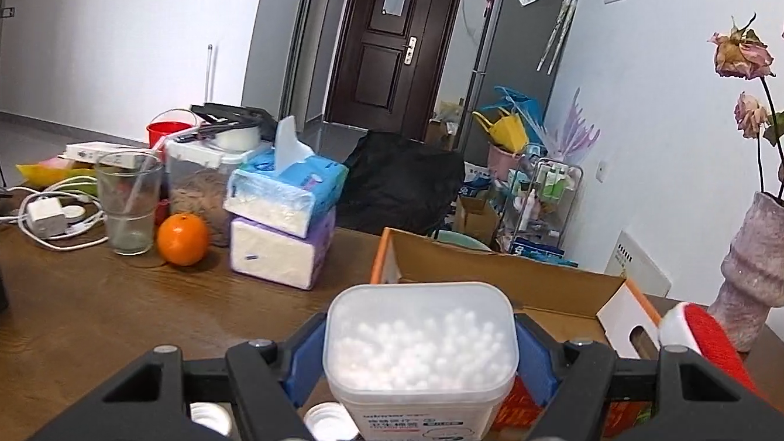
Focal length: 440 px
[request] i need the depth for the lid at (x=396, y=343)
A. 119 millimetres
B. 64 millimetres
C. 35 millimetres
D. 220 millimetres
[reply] A. 119 millimetres
